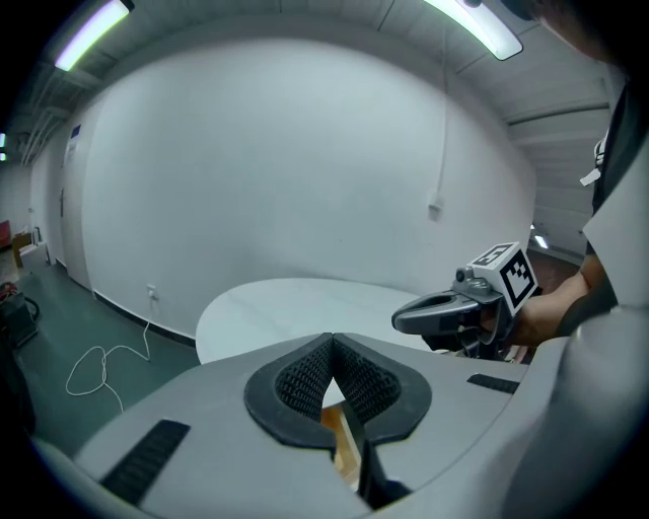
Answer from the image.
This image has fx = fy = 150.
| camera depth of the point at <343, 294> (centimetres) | 71 |
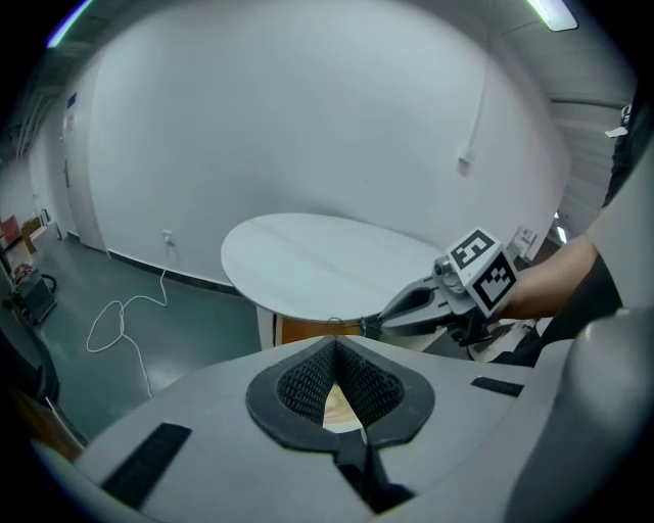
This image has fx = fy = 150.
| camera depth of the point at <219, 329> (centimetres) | 86 |
